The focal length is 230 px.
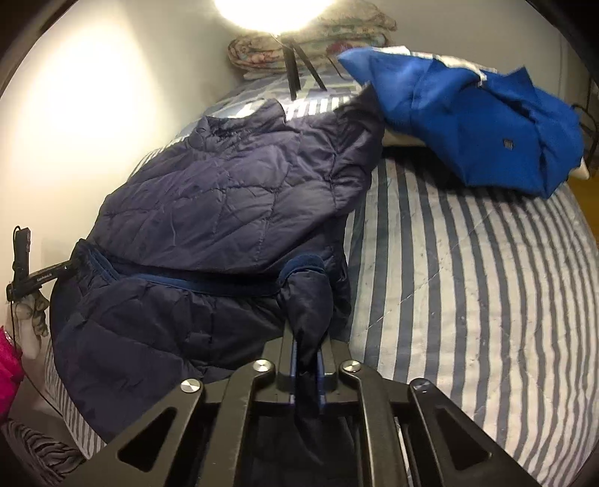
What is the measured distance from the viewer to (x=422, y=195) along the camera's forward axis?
196 mm

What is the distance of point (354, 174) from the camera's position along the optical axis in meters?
0.176

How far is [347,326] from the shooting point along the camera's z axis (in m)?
0.151

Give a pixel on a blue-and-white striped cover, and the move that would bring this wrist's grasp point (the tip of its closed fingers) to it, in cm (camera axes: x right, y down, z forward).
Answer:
(468, 262), offset (13.6, -3.5, 1.8)

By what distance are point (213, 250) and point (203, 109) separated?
2.894 feet

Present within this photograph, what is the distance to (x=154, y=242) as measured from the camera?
231mm

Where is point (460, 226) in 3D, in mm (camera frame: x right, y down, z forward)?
(145, -31, 166)

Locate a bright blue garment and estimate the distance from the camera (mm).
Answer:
[468, 124], 144 mm

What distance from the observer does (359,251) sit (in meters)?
0.182

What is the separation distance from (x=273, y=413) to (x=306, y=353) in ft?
0.105

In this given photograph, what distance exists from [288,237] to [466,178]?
17.6cm

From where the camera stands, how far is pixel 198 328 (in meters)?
0.157

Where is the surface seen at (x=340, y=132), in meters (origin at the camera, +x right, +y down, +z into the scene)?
(0.043, -0.128, 0.201)

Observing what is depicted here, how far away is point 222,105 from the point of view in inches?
27.04

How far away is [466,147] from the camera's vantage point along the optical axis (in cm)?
15.2

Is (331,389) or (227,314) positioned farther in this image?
(227,314)

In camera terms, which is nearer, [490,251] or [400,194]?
[490,251]

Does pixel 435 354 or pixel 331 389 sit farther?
pixel 435 354

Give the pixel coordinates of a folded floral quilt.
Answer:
(318, 41)

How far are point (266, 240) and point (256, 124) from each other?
299 mm
